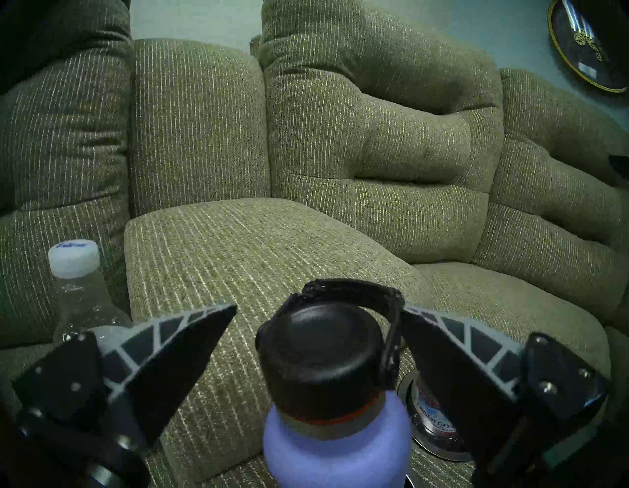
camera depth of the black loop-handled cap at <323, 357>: 7.9 centimetres
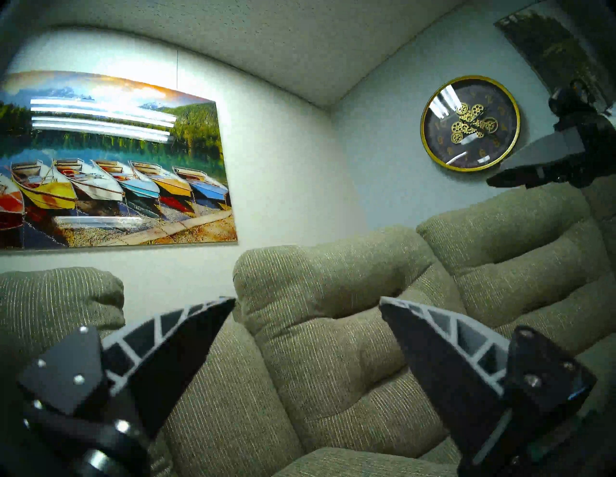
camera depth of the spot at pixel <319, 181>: 157.9 centimetres
